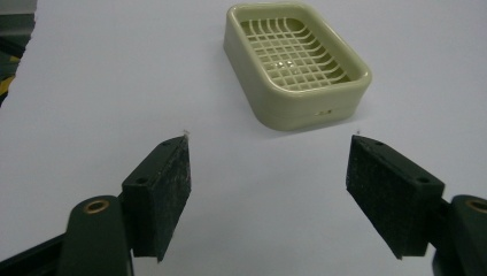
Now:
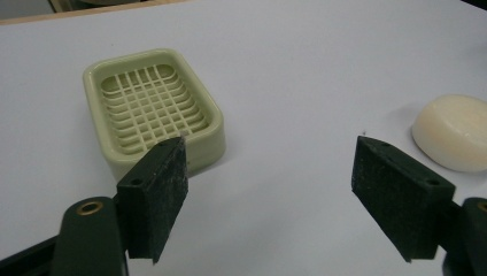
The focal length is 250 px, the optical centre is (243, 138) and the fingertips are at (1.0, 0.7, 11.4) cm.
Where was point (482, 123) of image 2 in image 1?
out of view
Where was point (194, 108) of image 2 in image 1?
[331, 63]
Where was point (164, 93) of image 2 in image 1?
[297, 45]
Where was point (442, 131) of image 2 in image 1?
out of view
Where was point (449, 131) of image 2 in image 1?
out of view
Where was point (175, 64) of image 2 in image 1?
[306, 19]
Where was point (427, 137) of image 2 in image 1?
out of view
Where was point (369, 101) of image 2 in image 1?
out of view
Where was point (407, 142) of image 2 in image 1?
out of view
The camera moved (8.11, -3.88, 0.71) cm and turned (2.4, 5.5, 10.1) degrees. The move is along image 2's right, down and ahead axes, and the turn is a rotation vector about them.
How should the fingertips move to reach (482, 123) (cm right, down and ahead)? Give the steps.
In image 1: out of view, so can't triangulate
Estimated depth ~ 19.1 cm
Right of the camera = (x - centre x) * depth / focal length = (482 - 243) * 19.1 / 250 = 18.3 cm
Down from the camera = (y - centre y) * depth / focal length = (123 - 138) * 19.1 / 250 = -1.1 cm
Offset = (right, down, depth) - fingertips = (18.3, -1.1, 19.1) - (1.0, 0.7, 11.4) = (17.3, -1.8, 7.7) cm
If I closed now, would that point be between the fingertips? no
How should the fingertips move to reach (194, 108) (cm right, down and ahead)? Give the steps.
In image 1: (331, 63)
Lens distortion: small
Without the rotation = (331, 63) rotated by (-2.4, -5.5, -10.1) degrees = (291, 64)
Disparity in x = 291 - 194 = 97 px
Pixels from centre = 291 - 243 = 48 px
Depth = (focal length * move right - pixels from centre * move ahead) / disparity = (250 * 8.11 - 48 * 0.71) / 97 = (2027.5 - 34.08) / 97 = 1993.42 / 97 = 20.6 cm
Right of the camera = (x - centre x) * depth / focal length = (194 - 243) * 20.6 / 250 = -4.0 cm
Down from the camera = (y - centre y) * depth / focal length = (108 - 138) * 20.6 / 250 = -2.5 cm
Offset = (right, down, depth) - fingertips = (-4.0, -2.5, 20.6) - (1.0, 0.7, 11.4) = (-5.0, -3.2, 9.2) cm
If I closed now, would that point be between the fingertips? no
